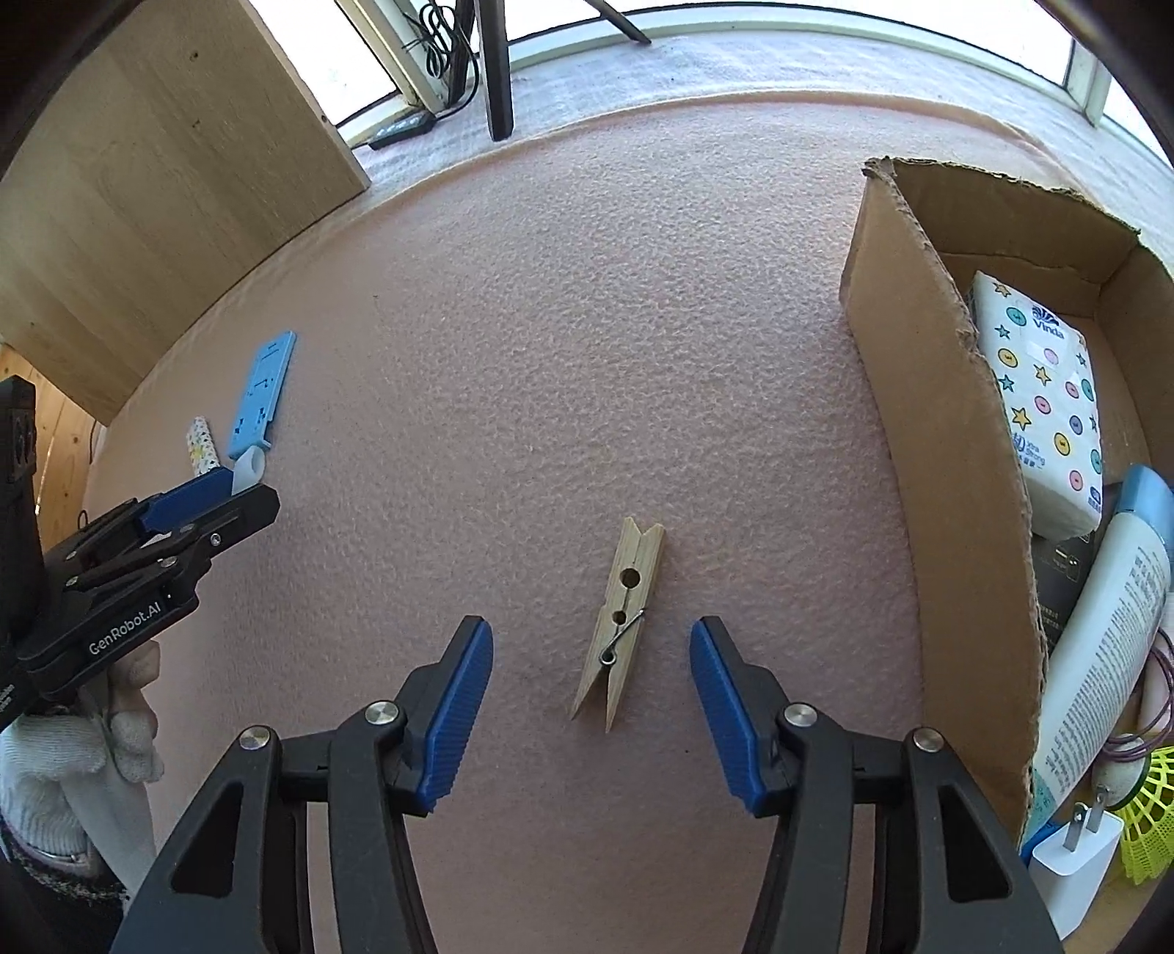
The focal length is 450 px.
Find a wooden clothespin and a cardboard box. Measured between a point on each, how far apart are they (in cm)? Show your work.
Wooden clothespin: pixel (637, 555), depth ≈ 13.0 cm
Cardboard box: pixel (955, 531), depth ≈ 8.0 cm
Difference across the image ≈ 7.1 cm
Depth difference = 13.0 - 8.0 = 5.0 cm
Straight-line distance = sqrt(difference across the image^2 + depth difference^2) = sqrt(7.1^2 + 5.0^2) = 8.7 cm
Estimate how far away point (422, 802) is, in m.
0.062
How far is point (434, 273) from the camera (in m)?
0.190
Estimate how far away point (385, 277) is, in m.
0.201
